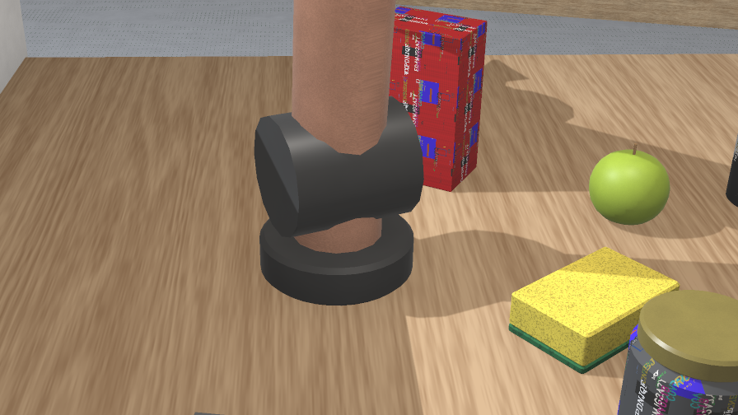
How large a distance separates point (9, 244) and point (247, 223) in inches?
8.14

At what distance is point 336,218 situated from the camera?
78.5 cm

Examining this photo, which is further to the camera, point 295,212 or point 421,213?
point 421,213

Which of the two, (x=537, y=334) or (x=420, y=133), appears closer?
(x=537, y=334)

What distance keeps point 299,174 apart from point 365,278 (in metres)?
0.104

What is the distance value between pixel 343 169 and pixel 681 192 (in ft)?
1.311

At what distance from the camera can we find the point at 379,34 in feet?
2.390

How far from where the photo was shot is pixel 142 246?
88.5cm

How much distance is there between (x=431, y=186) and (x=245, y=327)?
11.36 inches

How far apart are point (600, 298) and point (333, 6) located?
11.46 inches

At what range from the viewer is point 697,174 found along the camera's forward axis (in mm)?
1032

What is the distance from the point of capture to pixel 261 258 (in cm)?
83.6

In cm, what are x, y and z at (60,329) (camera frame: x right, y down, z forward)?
(-23.4, 9.3, 77.2)

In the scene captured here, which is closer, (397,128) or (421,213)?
(397,128)

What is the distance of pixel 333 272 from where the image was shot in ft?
2.594

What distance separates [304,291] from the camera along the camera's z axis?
80.3 cm

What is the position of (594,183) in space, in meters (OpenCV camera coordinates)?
(0.204, -0.022, 0.919)

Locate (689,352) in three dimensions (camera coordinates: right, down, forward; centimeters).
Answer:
(18.2, 8.2, 57.5)

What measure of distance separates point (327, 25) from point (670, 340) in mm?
316

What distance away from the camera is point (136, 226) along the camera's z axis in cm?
91.7

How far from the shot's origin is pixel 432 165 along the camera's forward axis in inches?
38.74
